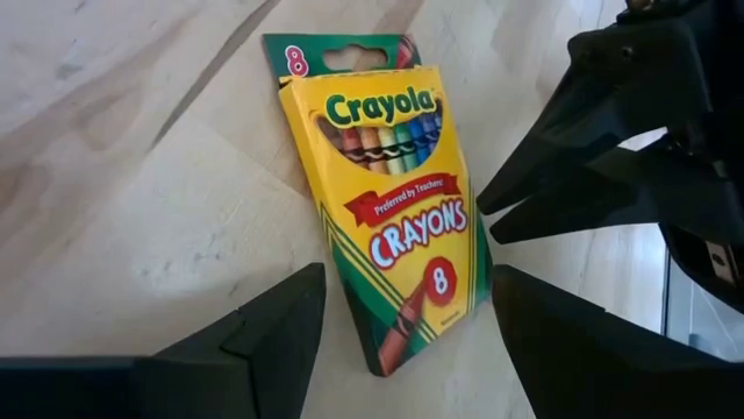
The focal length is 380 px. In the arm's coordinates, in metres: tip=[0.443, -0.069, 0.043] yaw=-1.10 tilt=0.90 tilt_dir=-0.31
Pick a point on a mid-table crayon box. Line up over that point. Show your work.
Mid-table crayon box: pixel (370, 116)
Going straight down, the gripper lands at: (378, 280)
Error right in the image ≈ -0.006 m
Error up in the image ≈ 0.054 m
Image right, in the arm's axes = (cos(yaw), sin(yaw)) = (cos(-1.10), sin(-1.10)) = (0.454, -0.891)
Image up, in the arm's axes = (-sin(yaw), cos(yaw)) = (0.891, 0.454)
Move = error right × image right + error up × image up = -0.006 × (0.454, -0.891) + 0.054 × (0.891, 0.454) = (0.045, 0.030) m
Target = tip + move = (0.443, -0.069) + (0.045, 0.030) = (0.488, -0.039) m
Distance to move = √(0.045² + 0.030²) = 0.054 m
Lined up before moving (within 0.02 m)? 0.054 ≥ 0.02, so no
